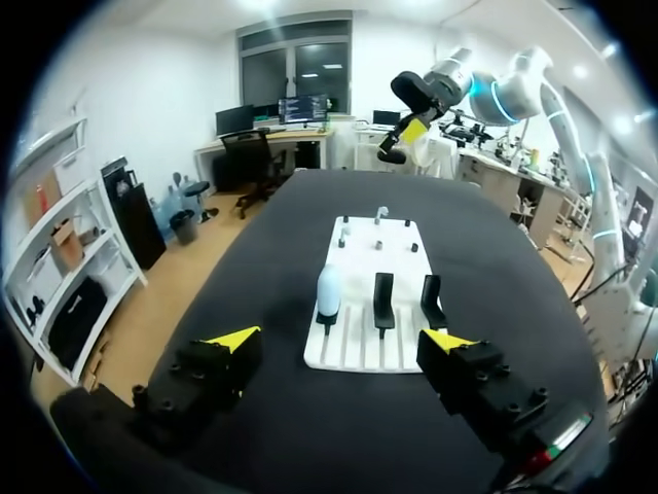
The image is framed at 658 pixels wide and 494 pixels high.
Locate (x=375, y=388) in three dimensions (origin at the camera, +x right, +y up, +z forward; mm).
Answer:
(35, -130, 173)

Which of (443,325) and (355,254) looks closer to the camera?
(443,325)

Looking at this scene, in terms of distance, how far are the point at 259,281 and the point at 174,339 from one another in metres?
0.15

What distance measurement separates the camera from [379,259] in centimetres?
32.0

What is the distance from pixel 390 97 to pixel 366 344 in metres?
2.86

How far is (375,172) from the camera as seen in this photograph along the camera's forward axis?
2.336 ft

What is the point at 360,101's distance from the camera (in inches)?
88.68

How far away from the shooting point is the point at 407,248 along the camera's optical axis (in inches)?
13.54

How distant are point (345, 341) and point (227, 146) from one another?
6.408 feet

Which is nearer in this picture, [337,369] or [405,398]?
[405,398]

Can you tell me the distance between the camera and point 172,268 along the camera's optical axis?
1413 millimetres

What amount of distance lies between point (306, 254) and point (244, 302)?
0.413 ft

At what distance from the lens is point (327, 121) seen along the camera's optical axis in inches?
84.87

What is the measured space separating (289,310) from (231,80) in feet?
11.48

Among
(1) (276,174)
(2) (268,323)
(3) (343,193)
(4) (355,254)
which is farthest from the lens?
(1) (276,174)

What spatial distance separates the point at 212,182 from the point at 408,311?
10.015 feet

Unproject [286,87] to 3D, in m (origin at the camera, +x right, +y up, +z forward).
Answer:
(-0.719, 2.246, 2.291)

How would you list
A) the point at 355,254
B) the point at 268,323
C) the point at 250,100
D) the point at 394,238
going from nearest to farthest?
the point at 268,323 < the point at 355,254 < the point at 394,238 < the point at 250,100

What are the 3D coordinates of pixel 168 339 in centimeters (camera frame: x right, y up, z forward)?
(-102.9, -52.8, 92.3)

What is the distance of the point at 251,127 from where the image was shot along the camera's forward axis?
2.20 meters

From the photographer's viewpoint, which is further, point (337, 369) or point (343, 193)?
point (343, 193)

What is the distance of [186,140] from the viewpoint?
181.7 cm

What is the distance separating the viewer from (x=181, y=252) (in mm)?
1580
